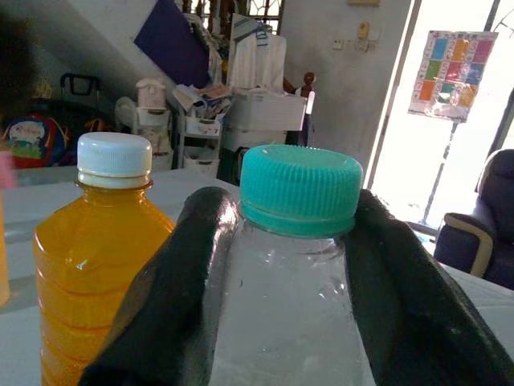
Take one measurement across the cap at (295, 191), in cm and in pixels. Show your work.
Real size: about 2.9 cm
Endpoints: (239, 184), (358, 199)
Size in the image = sqrt((358 - 239)^2 + (199 - 184)^2) = 120 px
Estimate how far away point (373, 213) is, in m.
0.080
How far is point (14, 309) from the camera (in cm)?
29.7
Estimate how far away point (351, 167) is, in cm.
7.5
